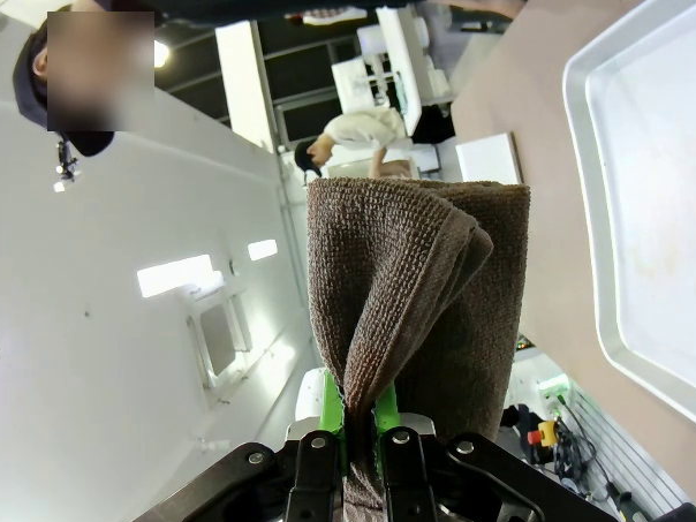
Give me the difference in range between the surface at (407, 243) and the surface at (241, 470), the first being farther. 31 mm.
